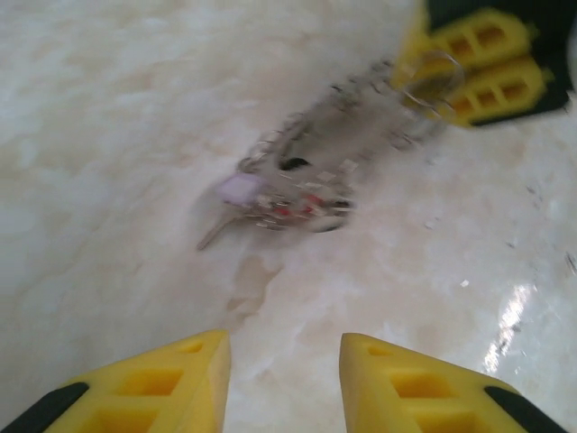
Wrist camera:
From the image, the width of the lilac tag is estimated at 0.8 inches.
